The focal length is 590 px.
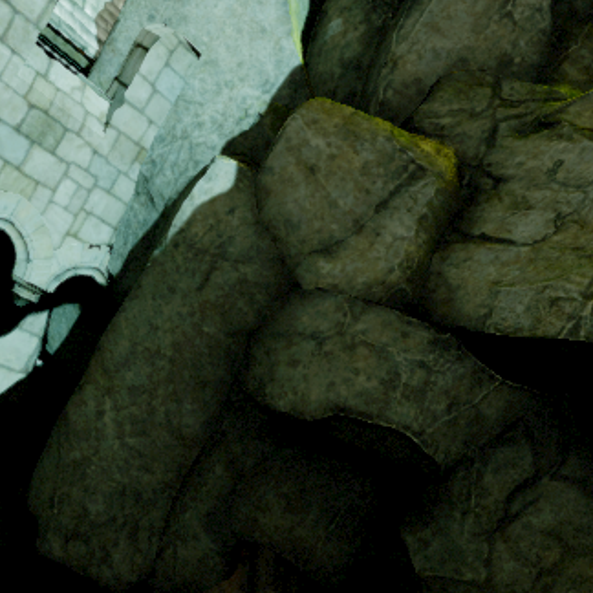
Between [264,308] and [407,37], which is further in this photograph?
[407,37]

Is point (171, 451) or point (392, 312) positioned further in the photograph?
point (171, 451)

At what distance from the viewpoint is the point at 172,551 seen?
6.06 metres

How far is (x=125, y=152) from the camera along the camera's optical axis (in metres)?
6.70

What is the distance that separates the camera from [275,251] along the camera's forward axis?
6.25 meters

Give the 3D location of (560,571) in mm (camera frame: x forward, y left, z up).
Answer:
(4974, -2087, -2230)

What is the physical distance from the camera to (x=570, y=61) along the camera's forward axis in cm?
703

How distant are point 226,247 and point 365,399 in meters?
2.14

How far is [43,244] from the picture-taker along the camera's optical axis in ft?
20.7

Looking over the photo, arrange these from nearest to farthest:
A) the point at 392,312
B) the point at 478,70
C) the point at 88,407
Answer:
1. the point at 392,312
2. the point at 88,407
3. the point at 478,70

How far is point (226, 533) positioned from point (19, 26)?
5540mm

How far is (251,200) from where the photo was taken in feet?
20.8

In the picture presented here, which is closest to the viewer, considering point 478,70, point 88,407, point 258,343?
point 258,343

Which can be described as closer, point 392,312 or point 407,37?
point 392,312

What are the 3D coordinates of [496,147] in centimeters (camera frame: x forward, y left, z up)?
(636, -197, 149)

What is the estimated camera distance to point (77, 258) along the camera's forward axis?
6.65 m

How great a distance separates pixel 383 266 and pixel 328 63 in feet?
10.6

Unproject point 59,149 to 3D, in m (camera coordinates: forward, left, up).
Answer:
(6.16, 2.60, 1.61)

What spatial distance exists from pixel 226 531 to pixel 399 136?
4512 mm

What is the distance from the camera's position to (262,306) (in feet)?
20.0

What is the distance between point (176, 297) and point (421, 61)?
3842mm

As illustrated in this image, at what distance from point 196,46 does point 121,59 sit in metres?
0.96

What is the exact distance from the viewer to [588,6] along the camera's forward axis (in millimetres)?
7367
